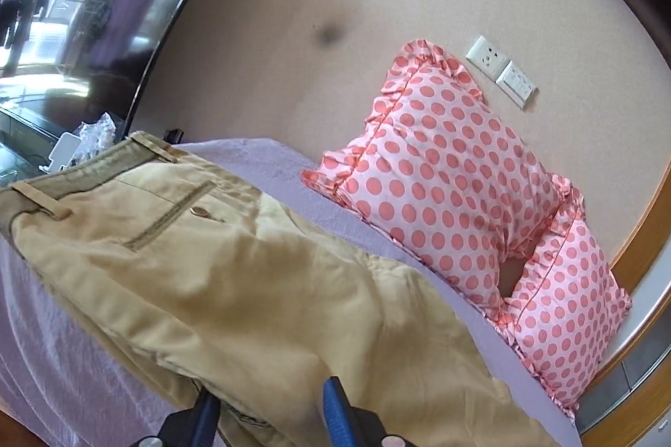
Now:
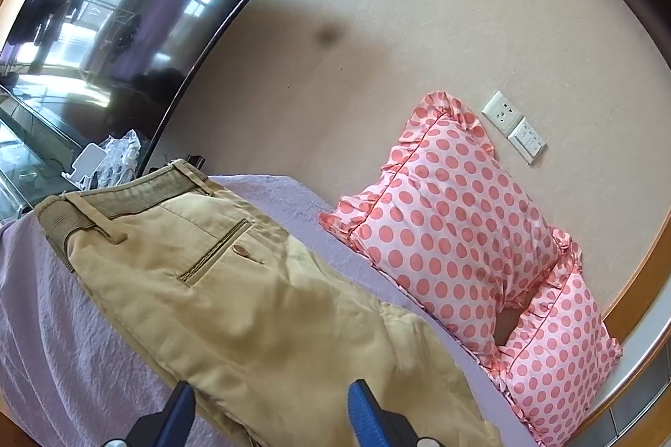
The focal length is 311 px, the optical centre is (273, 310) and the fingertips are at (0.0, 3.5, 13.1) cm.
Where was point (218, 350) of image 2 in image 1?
[164, 309]
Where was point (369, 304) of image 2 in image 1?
[354, 257]
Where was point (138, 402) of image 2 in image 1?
[106, 383]
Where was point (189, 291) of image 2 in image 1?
[134, 255]
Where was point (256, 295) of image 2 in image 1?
[213, 251]
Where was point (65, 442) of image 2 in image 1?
[53, 433]
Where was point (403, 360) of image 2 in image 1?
[393, 316]
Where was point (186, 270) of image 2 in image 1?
[135, 236]
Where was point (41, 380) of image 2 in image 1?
[20, 374]
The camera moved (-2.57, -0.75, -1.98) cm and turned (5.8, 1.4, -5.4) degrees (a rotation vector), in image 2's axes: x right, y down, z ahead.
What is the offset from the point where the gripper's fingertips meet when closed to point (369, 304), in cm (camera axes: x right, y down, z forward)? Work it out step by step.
Same point in image 1: (354, 257)
Lens distortion: small
Corrected for the turn = (354, 257) rotated by (-5.8, -1.4, 5.4) degrees = (348, 296)
Parallax in x = 348 - 369 = -21 px
Pixels from centre = 348 - 273 = 75 px
Depth = (focal length * move right - pixels from centre * move ahead) / parallax = (311 * (-2.57) - 75 * (-1.98)) / (-21) = (-799.27 - (-148.5)) / (-21) = -650.77 / (-21) = 31.0 cm
Right of the camera ≈ 9.9 cm
Down from the camera ≈ -0.6 cm
Offset = (right, down, depth) - fingertips = (9.9, -0.6, 31.0) - (0.0, 3.5, 13.1) = (9.9, -4.1, 17.9) cm
Would the fingertips close on that exact spot? no
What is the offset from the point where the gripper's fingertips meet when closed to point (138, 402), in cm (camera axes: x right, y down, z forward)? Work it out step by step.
Same point in image 1: (106, 383)
Lens distortion: too large to triangulate
Depth by eye ≈ 18.5 cm
Right of the camera ≈ -8.9 cm
Down from the camera ≈ 6.1 cm
Offset = (right, down, depth) - fingertips = (-8.9, 6.1, 18.5) - (0.0, 3.5, 13.1) = (-8.9, 2.6, 5.4) cm
Would the fingertips close on that exact spot? no
